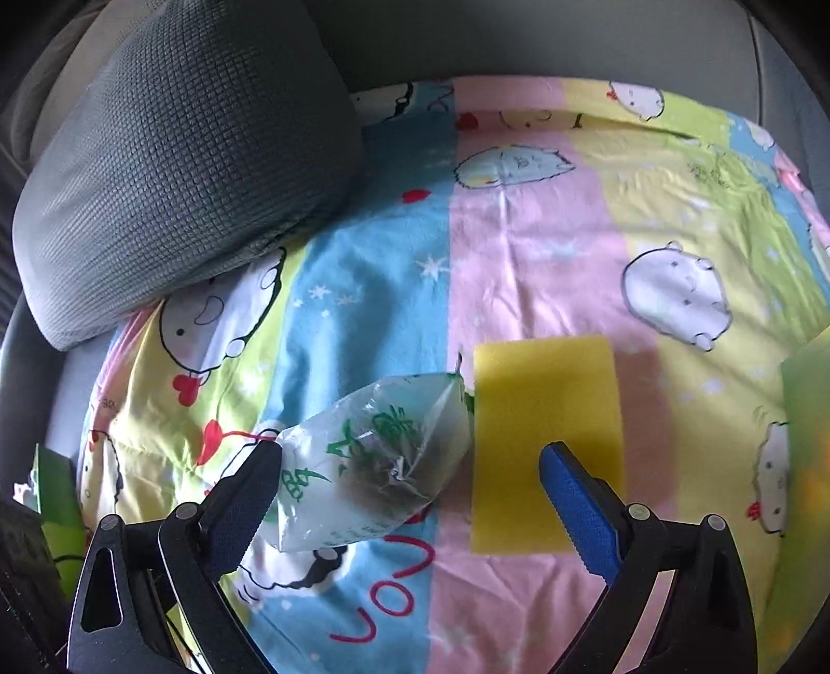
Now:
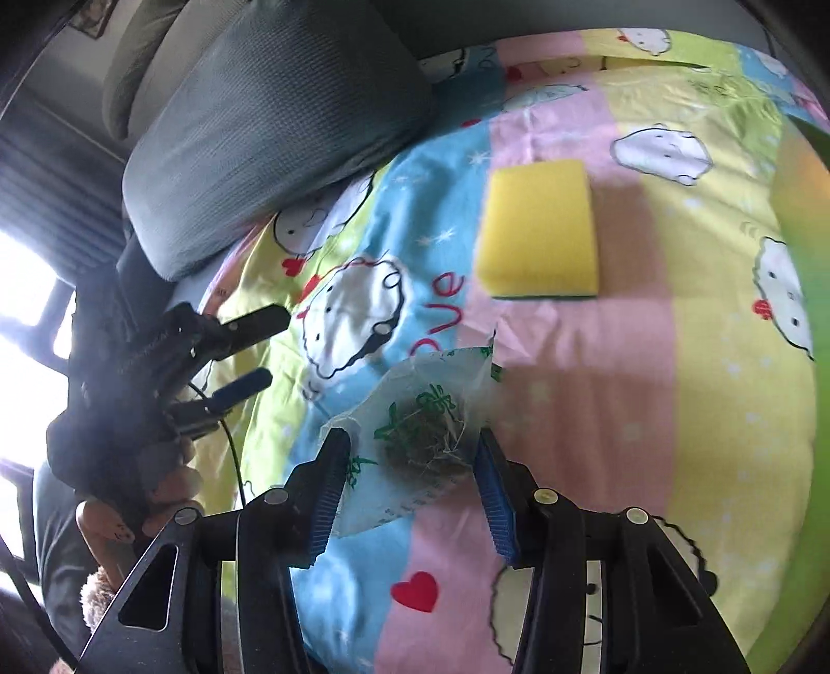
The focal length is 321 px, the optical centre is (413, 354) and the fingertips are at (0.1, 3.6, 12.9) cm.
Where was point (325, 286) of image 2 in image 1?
[233, 460]
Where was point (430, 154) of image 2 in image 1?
[363, 251]
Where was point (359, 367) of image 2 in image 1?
[307, 595]
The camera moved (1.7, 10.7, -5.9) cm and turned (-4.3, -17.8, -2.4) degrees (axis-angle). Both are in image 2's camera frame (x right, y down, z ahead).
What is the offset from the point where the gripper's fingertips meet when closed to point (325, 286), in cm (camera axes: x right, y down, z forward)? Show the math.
In image 1: (233, 460)
Lens distortion: too large to triangulate
Depth by eye ≈ 25.8 cm
Right of the camera ≈ -7.3 cm
Down from the camera ≈ -5.7 cm
From the fingertips = (right, down, depth) - fingertips = (-7.3, -5.7, 25.8) - (0.1, 3.6, 12.9) = (-7.4, -9.3, 12.9) cm
Between the fingers? no
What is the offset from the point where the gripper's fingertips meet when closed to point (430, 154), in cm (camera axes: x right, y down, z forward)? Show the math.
In image 1: (363, 251)
Lens distortion: too large to triangulate
Depth by eye ≈ 26.7 cm
Right of the camera ≈ 1.7 cm
Down from the camera ≈ -19.5 cm
From the fingertips = (right, down, depth) - fingertips = (1.7, -19.5, 26.7) - (0.1, 3.6, 12.9) = (1.6, -23.1, 13.8) cm
Between the fingers? no
